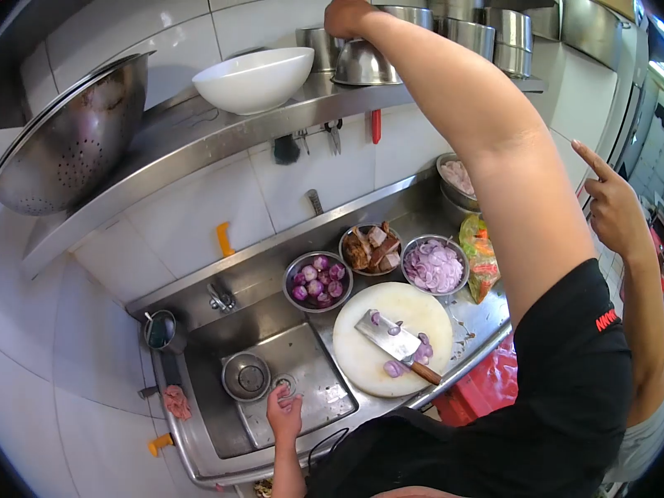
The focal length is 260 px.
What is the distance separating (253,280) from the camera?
946mm

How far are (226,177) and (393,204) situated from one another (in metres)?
0.68

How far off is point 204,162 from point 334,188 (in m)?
0.59

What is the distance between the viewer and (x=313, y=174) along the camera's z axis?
0.76 m

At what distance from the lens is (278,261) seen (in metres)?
1.00

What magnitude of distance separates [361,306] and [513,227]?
656mm

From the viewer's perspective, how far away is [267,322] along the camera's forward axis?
1.10m

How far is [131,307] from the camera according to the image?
72.4 cm

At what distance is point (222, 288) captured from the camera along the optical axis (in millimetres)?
862

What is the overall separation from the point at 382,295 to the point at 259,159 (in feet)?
1.80

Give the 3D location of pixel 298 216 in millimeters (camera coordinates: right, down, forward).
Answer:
(-114, -109, 864)

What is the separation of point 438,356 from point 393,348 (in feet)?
0.45

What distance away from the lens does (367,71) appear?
337 millimetres

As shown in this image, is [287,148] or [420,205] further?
[420,205]

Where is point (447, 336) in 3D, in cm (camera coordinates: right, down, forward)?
(34.3, 26.3, 67.8)

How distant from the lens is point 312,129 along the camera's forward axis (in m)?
0.65

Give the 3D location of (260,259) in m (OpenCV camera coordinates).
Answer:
(-0.274, 0.043, 0.964)

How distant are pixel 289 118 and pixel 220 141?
96 millimetres

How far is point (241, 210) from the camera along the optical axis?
737 millimetres
